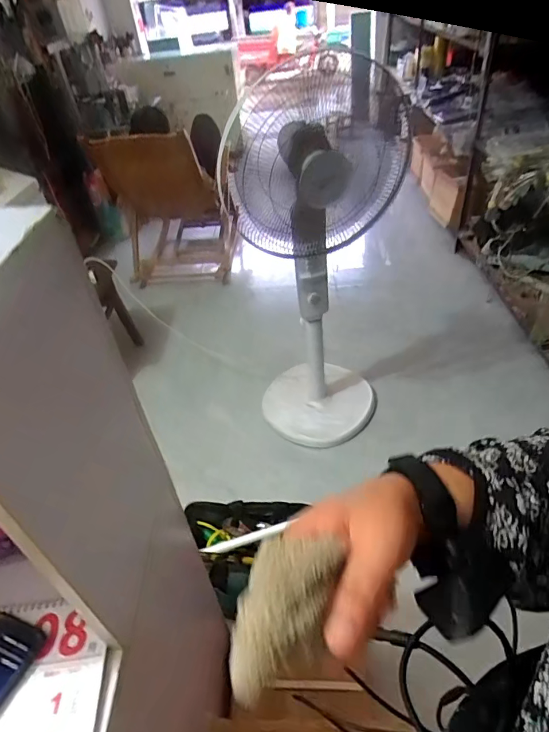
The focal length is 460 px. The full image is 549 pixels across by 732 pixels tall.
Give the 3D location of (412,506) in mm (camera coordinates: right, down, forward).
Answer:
(80, 82, 266)

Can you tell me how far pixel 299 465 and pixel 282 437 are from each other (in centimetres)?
12.9

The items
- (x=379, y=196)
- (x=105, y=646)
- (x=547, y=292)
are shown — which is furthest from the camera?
(x=547, y=292)

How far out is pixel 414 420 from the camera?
6.020 feet

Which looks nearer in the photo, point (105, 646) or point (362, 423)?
point (105, 646)

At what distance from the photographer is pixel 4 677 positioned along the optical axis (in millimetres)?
478

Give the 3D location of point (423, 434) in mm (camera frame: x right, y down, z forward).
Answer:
(586, 270, 1808)

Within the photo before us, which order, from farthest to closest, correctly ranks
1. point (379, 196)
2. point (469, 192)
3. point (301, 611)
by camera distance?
1. point (469, 192)
2. point (379, 196)
3. point (301, 611)

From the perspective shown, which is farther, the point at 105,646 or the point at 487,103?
the point at 487,103

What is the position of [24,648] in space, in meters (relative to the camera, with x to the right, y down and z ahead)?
(-0.270, 0.306, 0.496)

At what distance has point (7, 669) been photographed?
0.48m

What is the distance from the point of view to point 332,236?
1.34 metres

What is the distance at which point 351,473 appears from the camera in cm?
167.1

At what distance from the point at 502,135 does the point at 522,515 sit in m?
2.31

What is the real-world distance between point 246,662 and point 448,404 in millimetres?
1810

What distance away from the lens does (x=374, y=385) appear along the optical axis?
1948 millimetres

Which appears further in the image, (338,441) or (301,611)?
(338,441)

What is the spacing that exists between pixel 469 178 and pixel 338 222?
58.78 inches

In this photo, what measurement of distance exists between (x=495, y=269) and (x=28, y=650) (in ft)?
7.58

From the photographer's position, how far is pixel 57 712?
1.499 ft

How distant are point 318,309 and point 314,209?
0.52 meters

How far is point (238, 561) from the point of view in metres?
1.27

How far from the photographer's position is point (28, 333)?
2.277ft
